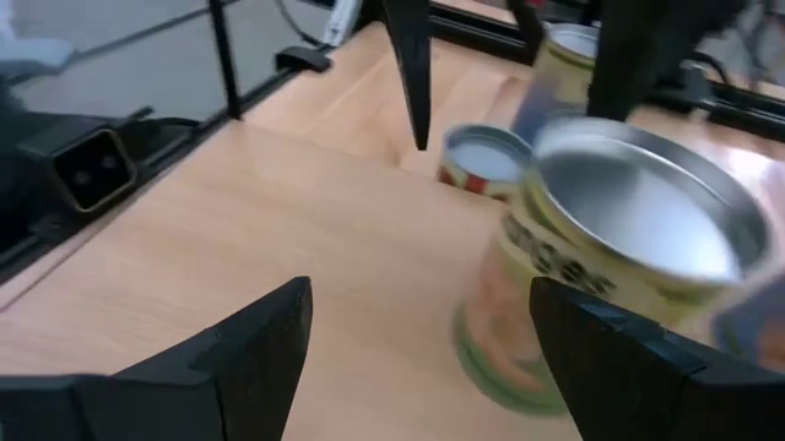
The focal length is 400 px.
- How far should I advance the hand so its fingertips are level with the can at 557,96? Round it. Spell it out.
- twenty-four centimetres
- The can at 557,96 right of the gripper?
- yep
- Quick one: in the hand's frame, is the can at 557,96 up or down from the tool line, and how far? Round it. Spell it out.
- up by four centimetres
